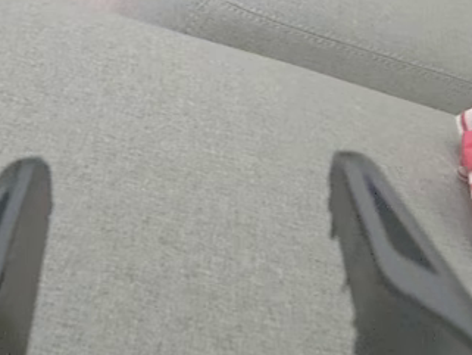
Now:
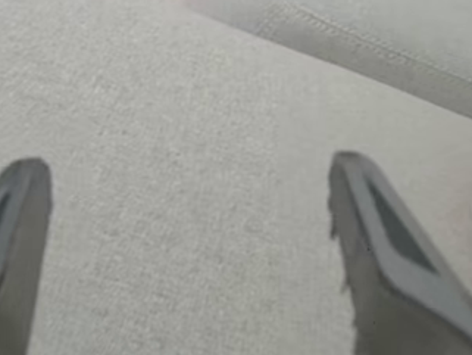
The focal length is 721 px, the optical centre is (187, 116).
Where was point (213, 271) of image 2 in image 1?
[124, 292]
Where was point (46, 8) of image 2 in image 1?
out of view
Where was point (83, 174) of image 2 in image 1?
out of view
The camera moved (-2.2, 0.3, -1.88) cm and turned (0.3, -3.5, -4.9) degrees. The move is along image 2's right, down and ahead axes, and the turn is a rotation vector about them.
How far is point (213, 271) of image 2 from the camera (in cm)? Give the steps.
In image 1: (124, 292)
Lens distortion: small
With the camera's turn undone = (124, 292) rotated by (-0.3, 3.5, 4.9) degrees = (153, 291)
Parallax in x = 153 - 213 = -60 px
Pixels from centre = 153 - 187 = -34 px
Depth = (focal length * move right - pixels from centre * move ahead) / parallax = (721 * (-2.2) - (-34) * (-1.88)) / (-60) = (-1586.2 - 63.92) / (-60) = -1650.12 / (-60) = 27.5 cm
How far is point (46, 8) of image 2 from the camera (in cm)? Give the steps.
In image 1: out of view, so can't triangulate
Depth by eye: about 41.1 cm
